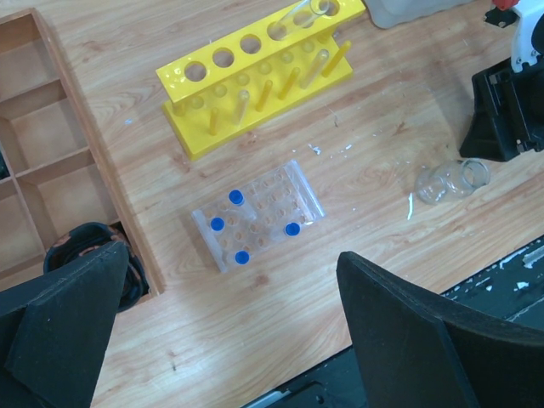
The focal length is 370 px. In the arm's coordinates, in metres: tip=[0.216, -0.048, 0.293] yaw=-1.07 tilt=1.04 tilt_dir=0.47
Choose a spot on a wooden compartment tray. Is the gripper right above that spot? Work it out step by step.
Wooden compartment tray: at (16, 177)
Going straight down, the gripper lands at: (217, 264)
Error right in the image ≈ -0.209 m
Error up in the image ≈ 0.083 m
Image right, in the arm's axes = (cos(yaw), sin(yaw)) = (cos(-1.07), sin(-1.07)) = (0.480, -0.877)
Image up, in the arm's axes = (-sin(yaw), cos(yaw)) = (0.877, 0.480)
Move = error right × image right + error up × image up = -0.209 × (0.480, -0.877) + 0.083 × (0.877, 0.480) = (-0.028, 0.223) m
New position = tip + move = (0.216, -0.048) + (-0.028, 0.223) = (0.188, 0.175) m
Distance to move = √((-0.028)² + 0.223²) = 0.225 m
Lined up (within 0.02 m)? 0.225 ≥ 0.02, so no
